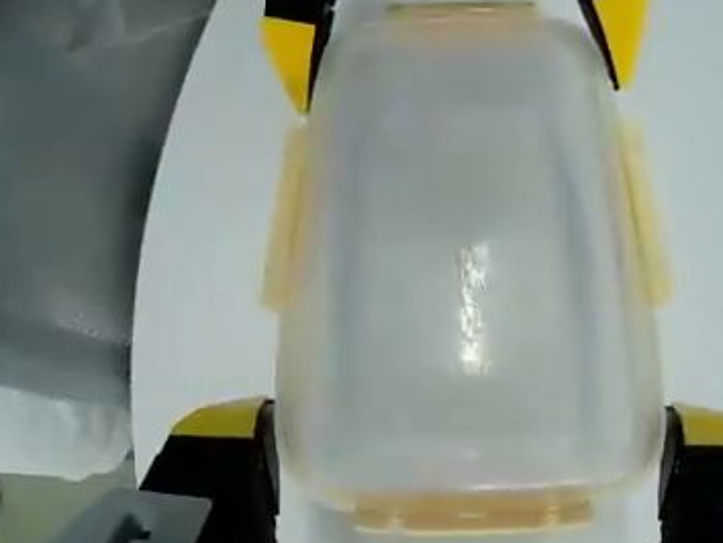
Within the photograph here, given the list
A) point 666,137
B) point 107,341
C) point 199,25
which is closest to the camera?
point 666,137

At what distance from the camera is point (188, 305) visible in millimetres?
217

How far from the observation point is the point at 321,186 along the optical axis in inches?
6.14

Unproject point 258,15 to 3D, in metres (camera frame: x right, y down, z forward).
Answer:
(-0.088, -0.186, 0.279)

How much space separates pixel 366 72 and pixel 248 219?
0.100 m

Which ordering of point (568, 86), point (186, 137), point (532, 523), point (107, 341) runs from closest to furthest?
point (532, 523) < point (568, 86) < point (107, 341) < point (186, 137)

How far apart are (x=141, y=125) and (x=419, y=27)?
0.715ft

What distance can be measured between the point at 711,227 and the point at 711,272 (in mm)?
25

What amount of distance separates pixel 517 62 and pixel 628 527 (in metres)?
0.207

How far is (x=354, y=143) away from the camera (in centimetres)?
15.9

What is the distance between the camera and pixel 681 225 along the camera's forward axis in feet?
0.550

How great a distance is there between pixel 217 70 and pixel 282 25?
15.8cm

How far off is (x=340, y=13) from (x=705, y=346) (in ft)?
0.972

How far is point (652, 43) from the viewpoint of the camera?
200mm

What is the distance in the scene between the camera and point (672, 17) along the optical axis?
0.664 feet

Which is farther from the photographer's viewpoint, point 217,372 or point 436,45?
point 217,372

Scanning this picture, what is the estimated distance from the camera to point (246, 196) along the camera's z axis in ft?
0.746

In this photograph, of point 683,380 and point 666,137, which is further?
point 666,137

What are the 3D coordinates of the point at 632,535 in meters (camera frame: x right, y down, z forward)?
(0.107, 0.122, 0.136)

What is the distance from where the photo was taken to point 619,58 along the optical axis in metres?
0.123

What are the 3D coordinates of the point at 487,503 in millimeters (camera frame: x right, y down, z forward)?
(32, 67, 107)

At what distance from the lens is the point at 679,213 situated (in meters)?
0.169

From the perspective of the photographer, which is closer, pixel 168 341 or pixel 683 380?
pixel 683 380
